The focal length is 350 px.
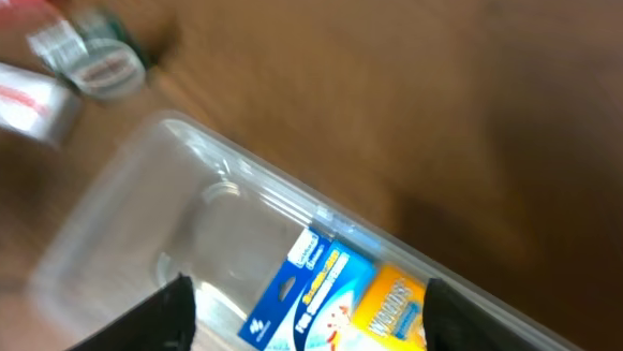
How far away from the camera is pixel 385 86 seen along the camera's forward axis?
32.7 cm

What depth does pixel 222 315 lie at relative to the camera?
28.2 centimetres

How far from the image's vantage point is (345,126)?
12.55 inches

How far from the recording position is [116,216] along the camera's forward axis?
30.5 centimetres

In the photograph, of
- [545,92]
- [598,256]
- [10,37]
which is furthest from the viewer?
[10,37]

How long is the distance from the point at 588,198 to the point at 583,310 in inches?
3.66

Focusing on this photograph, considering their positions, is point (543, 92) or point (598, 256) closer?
point (598, 256)

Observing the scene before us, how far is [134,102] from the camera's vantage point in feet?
1.084

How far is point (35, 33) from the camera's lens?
0.353m

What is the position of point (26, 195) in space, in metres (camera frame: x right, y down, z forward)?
(-0.260, 0.019, 0.312)

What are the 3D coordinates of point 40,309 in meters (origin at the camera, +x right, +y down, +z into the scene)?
(-0.229, 0.113, 0.288)

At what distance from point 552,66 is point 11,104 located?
49.8 cm

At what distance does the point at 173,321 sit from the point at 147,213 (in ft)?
0.826

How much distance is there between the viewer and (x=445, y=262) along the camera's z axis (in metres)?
0.287

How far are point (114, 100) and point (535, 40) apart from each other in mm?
408

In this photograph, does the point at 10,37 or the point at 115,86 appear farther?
the point at 10,37

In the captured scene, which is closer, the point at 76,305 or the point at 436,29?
the point at 76,305

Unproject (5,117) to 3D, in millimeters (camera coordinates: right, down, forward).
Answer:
(-270, -51, 303)

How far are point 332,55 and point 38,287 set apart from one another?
0.334 meters

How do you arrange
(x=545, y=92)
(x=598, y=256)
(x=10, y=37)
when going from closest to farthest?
(x=598, y=256) < (x=545, y=92) < (x=10, y=37)

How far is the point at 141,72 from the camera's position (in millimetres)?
304

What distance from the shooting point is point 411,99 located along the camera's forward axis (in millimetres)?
323

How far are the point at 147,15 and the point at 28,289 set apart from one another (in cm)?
27.9
